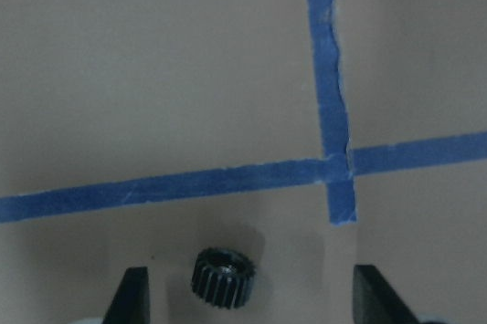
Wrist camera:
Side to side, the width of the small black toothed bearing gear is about 22 millimetres.
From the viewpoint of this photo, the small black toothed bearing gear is 150 millimetres away.
